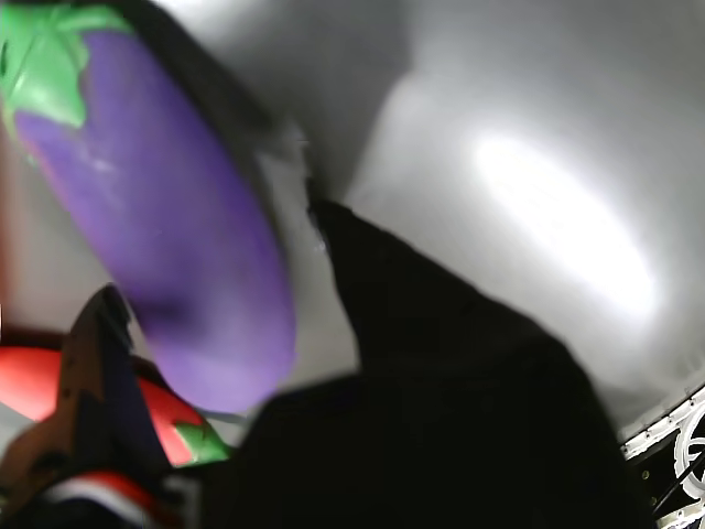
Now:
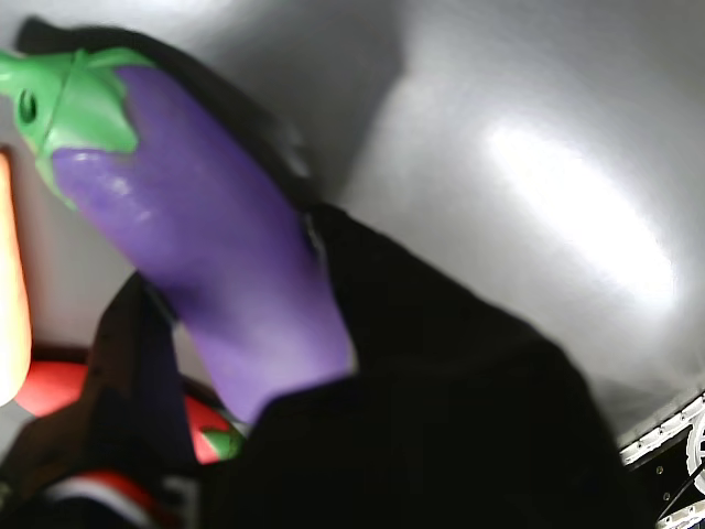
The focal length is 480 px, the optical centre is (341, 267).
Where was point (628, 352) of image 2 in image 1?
[618, 351]
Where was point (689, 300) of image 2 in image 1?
[681, 298]
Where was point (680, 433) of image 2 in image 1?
[667, 437]
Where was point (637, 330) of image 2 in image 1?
[628, 327]
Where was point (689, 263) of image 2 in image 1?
[683, 259]
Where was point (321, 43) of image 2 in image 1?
out of view
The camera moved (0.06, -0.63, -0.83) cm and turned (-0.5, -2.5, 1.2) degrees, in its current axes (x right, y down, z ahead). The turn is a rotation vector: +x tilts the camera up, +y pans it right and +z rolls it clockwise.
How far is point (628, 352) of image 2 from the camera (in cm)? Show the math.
Same point in image 1: (618, 351)
Lens distortion: too large to triangulate
Estimated depth ≈ 20.4 cm
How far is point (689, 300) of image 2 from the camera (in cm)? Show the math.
Same point in image 1: (681, 298)
Lens distortion: too large to triangulate
Estimated depth ≈ 17.8 cm
